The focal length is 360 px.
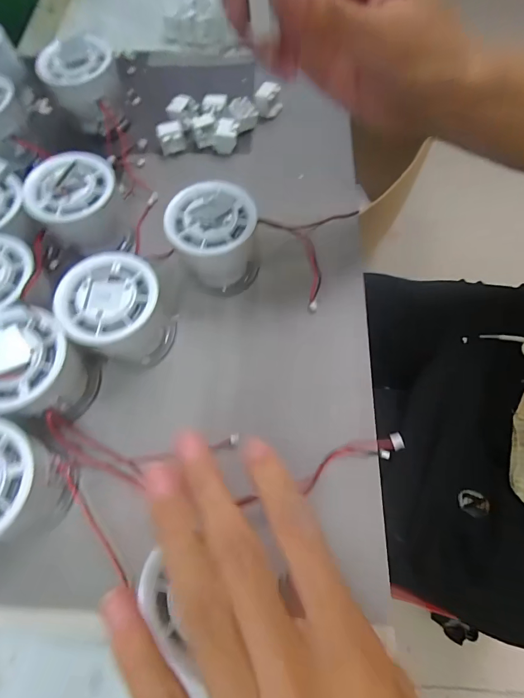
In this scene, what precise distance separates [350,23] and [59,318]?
19.7cm

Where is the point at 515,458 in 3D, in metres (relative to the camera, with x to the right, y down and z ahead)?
(0.232, 0.100, 0.333)

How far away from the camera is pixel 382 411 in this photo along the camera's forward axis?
17.84 inches

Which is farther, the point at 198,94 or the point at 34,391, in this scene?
the point at 198,94

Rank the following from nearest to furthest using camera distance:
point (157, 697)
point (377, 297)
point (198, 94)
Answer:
point (157, 697) < point (198, 94) < point (377, 297)

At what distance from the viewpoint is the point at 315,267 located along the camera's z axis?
26.9 cm

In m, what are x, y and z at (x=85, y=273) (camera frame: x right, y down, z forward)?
(-0.104, -0.044, 0.214)

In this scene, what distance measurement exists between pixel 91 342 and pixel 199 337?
7.7 centimetres

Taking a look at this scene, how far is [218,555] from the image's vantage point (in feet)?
0.40

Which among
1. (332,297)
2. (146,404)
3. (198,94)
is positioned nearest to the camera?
(146,404)

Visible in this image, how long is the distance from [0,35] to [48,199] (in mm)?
212

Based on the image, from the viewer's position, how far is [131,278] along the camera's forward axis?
212 mm

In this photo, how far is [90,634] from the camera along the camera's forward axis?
0.630 ft

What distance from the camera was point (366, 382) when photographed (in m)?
0.24

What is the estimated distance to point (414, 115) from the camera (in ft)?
0.66

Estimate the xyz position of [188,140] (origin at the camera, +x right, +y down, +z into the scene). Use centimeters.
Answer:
(-6.6, -18.7, 32.6)

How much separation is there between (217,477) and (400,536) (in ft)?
1.00

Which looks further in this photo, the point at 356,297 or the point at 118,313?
the point at 356,297

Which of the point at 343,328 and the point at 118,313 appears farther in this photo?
the point at 343,328

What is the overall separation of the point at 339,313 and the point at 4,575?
10.08 inches

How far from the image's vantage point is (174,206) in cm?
23.1

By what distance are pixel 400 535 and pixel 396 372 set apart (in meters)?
0.19

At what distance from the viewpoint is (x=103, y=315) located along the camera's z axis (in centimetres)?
20.2
